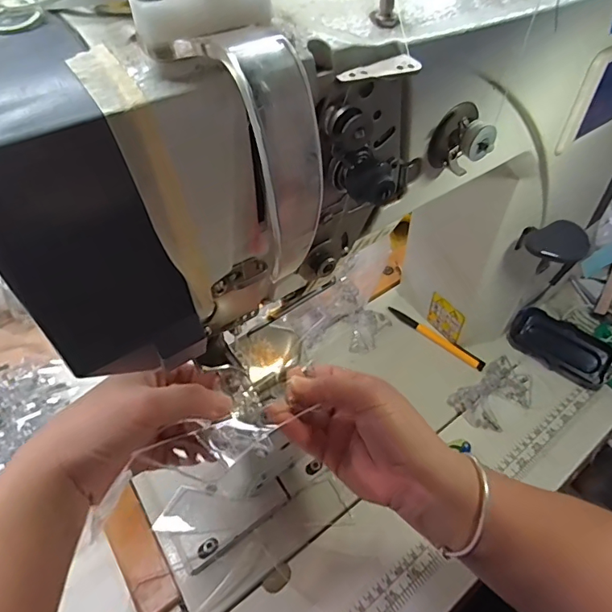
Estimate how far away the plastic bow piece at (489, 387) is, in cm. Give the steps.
Endpoints: (468, 422), (527, 373)
True size ≈ 8.6 cm
Size in pixels = √((527 - 468)² + (422 - 373)²) = 77 px
Focal length ≈ 470 px
Depth = focal length · true size / size in pixels = 470 · 8.6 / 77 = 52.5 cm
